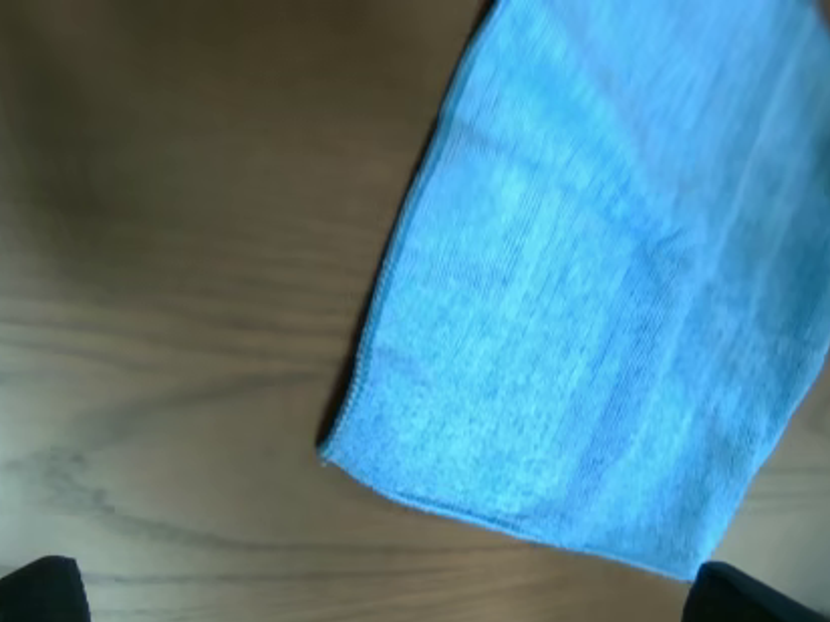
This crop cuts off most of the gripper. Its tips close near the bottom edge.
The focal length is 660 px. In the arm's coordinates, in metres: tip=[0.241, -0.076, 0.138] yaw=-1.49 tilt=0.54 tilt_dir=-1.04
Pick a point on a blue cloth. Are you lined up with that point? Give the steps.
Blue cloth: at (629, 230)
Spot straight below the gripper: (163, 370)
Error right in the image: about 0.215 m
Error up in the image: about 0.047 m
Image right, in the arm's axes = (cos(yaw), sin(yaw)) = (cos(-1.49), sin(-1.49)) = (0.081, -0.997)
Image up, in the arm's axes = (-sin(yaw), cos(yaw)) = (0.997, 0.081)
Move = error right * image right + error up * image up = 0.215 * (0.081, -0.997) + 0.047 * (0.997, 0.081) = (0.064, -0.211) m
Target = tip + move = (0.241, -0.076) + (0.064, -0.211) = (0.305, -0.287) m
Distance to move = sqrt(0.064^2 + (-0.211)^2) = 0.220 m
Lined up (within 0.02 m)? 0.220 >= 0.02, so no
